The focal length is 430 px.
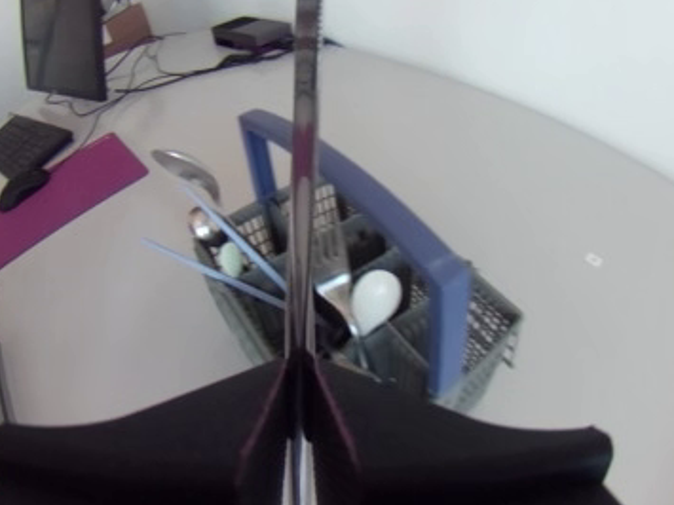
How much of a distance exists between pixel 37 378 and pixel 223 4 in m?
1.31

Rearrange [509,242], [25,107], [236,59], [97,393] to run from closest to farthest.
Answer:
[97,393] → [509,242] → [236,59] → [25,107]

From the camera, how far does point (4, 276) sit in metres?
0.51

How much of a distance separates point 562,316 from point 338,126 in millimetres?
456

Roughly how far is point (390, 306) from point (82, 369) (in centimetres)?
34.8

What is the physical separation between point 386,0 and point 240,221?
2.256 ft

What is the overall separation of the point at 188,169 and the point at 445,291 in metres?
0.23

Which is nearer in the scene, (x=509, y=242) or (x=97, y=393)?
(x=97, y=393)

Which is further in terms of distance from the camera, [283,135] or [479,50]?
[479,50]

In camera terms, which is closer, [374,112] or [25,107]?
[374,112]

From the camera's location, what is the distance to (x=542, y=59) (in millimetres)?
616

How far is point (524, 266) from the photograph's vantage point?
0.44 m

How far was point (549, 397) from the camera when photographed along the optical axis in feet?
1.09

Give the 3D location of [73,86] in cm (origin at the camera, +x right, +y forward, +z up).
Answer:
(-62.3, 83.6, 40.2)

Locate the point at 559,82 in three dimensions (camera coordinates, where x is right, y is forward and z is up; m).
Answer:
(0.376, 0.614, 0.281)

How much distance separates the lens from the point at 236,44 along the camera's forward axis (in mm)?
1032

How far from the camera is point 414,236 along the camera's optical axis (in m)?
0.19

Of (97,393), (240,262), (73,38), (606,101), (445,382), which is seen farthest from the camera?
(73,38)

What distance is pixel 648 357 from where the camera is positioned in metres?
0.34

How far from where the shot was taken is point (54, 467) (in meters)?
0.04

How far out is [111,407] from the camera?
1.190ft

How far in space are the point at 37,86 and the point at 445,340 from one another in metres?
1.37

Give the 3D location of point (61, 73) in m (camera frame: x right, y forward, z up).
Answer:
(-0.682, 0.855, 0.456)
